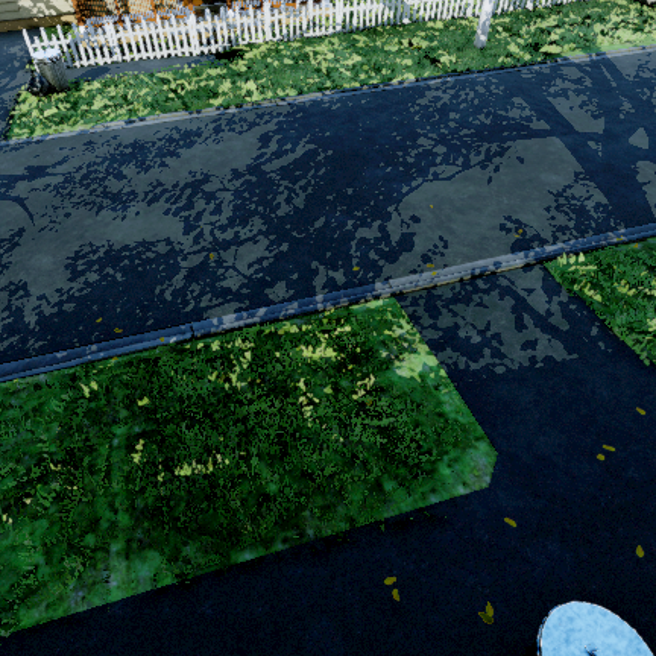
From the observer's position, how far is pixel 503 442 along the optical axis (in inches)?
204

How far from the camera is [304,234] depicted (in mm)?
7654

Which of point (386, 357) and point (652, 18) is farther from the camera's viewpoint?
point (652, 18)

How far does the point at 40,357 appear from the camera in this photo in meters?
5.93

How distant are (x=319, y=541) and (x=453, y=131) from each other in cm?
868

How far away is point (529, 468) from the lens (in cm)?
498

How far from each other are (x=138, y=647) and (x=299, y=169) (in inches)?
298

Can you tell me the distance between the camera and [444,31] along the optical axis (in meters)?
14.0

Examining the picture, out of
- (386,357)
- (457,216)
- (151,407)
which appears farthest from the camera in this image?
(457,216)

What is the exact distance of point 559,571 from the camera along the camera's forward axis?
438cm

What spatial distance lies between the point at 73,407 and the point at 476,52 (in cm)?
1330

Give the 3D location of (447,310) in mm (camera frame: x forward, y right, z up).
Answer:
(6530, 1544, 267)

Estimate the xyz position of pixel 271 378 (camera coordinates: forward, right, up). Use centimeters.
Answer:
(567, -68, -56)

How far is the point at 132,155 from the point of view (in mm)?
9414

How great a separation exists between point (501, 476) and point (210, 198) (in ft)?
20.6

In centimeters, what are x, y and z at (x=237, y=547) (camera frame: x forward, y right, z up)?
(442, -81, -189)

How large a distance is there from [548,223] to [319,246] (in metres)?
3.70

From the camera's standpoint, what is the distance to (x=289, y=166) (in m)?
9.10

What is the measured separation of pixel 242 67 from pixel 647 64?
1064 centimetres

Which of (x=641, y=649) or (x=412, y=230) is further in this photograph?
(x=412, y=230)

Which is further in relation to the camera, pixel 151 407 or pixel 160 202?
pixel 160 202

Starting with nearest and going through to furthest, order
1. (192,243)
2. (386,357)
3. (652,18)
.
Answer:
(386,357), (192,243), (652,18)

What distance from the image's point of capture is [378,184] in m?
8.67
